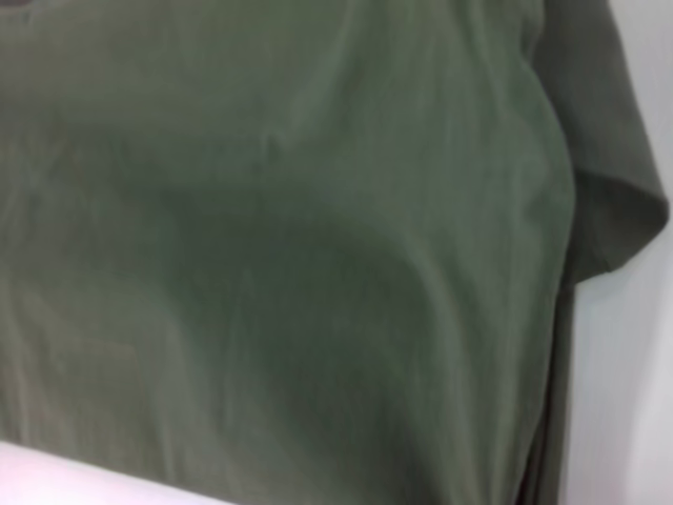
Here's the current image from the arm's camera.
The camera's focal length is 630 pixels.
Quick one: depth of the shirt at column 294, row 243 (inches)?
9.9 inches
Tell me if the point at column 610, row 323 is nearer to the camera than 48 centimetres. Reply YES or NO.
YES
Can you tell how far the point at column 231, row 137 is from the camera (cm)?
27.1 centimetres
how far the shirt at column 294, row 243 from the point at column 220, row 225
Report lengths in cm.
3.0 centimetres
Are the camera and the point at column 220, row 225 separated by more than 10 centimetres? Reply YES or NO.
YES
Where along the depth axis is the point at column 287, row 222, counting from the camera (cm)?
25.4 centimetres
